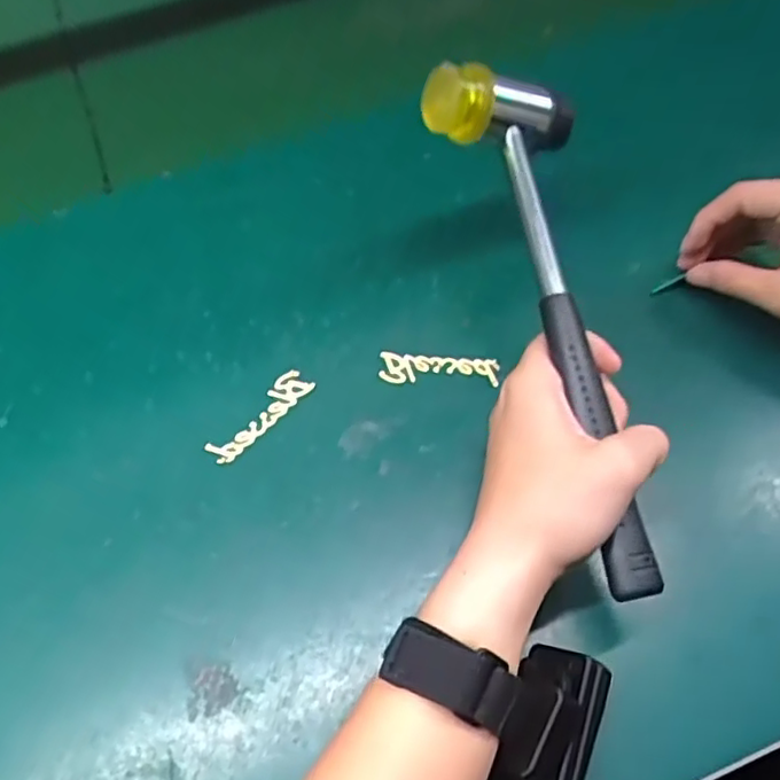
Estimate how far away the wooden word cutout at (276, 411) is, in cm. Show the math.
Opposite edges: (215, 462), (306, 380)
Actual size parallel to the image plane ≈ 6.6 cm
Apparent size = √((306 - 215)² + (462 - 380)²) = 122 px
Focal length ≈ 710 px
Distance = focal length × actual size / apparent size = 710 × 6.6 / 122 = 38.4 cm
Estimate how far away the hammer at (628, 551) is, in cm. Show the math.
Opposite edges: (446, 63), (658, 595)
Actual size parallel to the image plane ≈ 26.3 cm
Apparent size = √((658 - 446)² + (595 - 63)²) = 573 px
Distance = focal length × actual size / apparent size = 710 × 26.3 / 573 = 32.6 cm
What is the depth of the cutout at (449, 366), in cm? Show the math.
Opposite edges: (378, 371), (499, 380)
Actual size parallel to the image plane ≈ 6.7 cm
Apparent size = √((499 - 378)² + (380 - 371)²) = 121 px
Distance = focal length × actual size / apparent size = 710 × 6.7 / 121 = 39.3 cm
